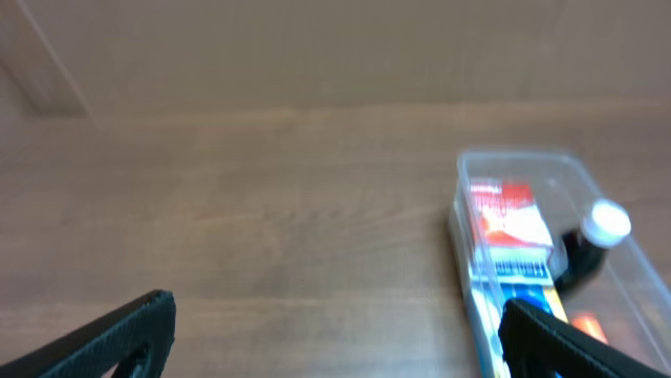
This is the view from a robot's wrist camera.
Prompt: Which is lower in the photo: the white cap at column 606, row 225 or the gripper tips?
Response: In the photo, the gripper tips appear lower than the white cap at column 606, row 225.

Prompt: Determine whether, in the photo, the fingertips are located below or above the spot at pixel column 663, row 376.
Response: The fingertips appear above the spot at pixel column 663, row 376 in the photo.

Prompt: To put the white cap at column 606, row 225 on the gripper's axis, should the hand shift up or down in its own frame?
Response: For pointing at the white cap at column 606, row 225, the required vertical shift in the end effector's frame is down.

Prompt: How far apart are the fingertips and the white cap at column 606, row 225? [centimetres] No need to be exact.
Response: The gap between the jaw tips and the white cap at column 606, row 225 is about 31 centimetres.

